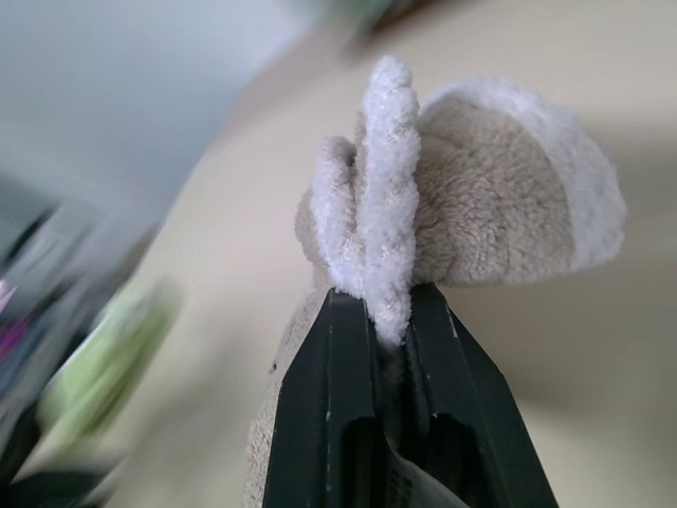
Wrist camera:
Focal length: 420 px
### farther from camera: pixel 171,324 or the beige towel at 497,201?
Pixel 171,324

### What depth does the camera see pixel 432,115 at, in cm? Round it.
About 9 centimeters

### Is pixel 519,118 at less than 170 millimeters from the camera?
Yep

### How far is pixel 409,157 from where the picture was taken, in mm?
About 70 millimeters

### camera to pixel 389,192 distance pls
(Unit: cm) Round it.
About 7 centimeters

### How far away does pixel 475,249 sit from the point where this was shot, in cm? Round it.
About 8 centimeters

